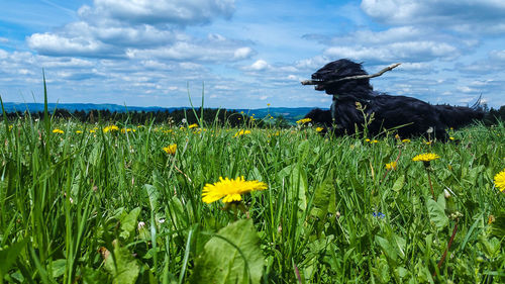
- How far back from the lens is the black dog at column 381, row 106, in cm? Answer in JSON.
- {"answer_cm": 226.5}
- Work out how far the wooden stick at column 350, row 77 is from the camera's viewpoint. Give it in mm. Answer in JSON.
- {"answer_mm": 2336}
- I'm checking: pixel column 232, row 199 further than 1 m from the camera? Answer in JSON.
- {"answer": false}
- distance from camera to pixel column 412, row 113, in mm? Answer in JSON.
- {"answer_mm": 2229}
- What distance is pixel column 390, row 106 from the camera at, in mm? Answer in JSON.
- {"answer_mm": 2251}
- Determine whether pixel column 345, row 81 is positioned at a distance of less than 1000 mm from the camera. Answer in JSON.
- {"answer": false}
